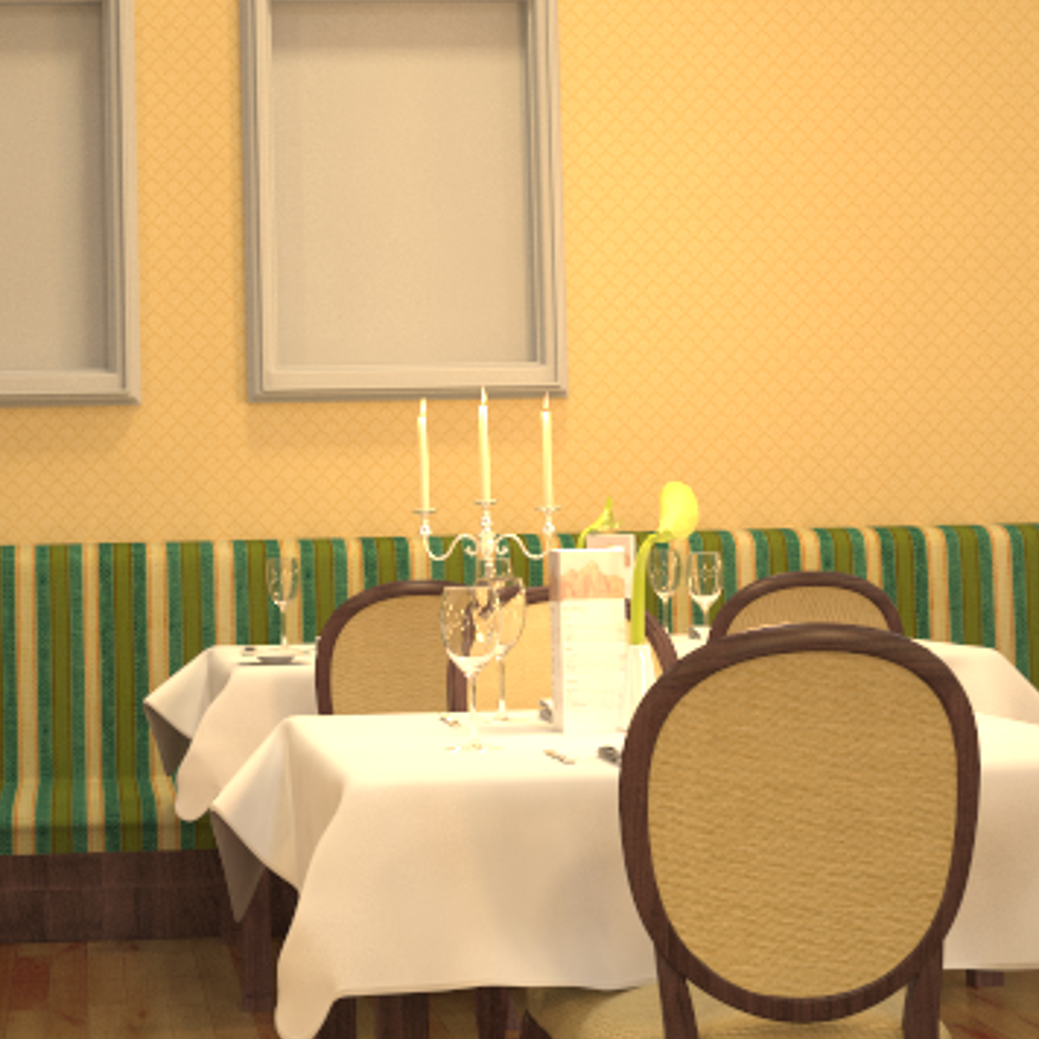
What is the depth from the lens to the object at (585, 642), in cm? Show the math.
Edges: (590, 547), (590, 734)
True size across the view ≈ 28.8 cm
Size in pixels = 734 - 547 = 187 px
Focal length ≈ 2590 px
Distance = focal length × true size / size in pixels = 2590 × 28.8 / 187 = 398.9 cm
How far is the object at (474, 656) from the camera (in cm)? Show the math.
Edges: (466, 586), (478, 748)
True size across the view ≈ 23.1 cm
Size in pixels = √((478 - 466)² + (748 - 586)²) = 162 px
Distance = focal length × true size / size in pixels = 2590 × 23.1 / 162 = 369.3 cm
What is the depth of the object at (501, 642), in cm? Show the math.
Edges: (504, 577), (497, 720)
True size across the view ≈ 22.9 cm
Size in pixels = √((504 - 497)² + (720 - 577)²) = 143 px
Distance = focal length × true size / size in pixels = 2590 × 22.9 / 143 = 414.8 cm
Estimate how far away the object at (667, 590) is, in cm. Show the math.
Edges: (672, 481), (658, 668)
True size across the view ≈ 28.4 cm
Size in pixels = √((672 - 658)² + (668 - 481)²) = 188 px
Distance = focal length × true size / size in pixels = 2590 × 28.4 / 188 = 391.3 cm
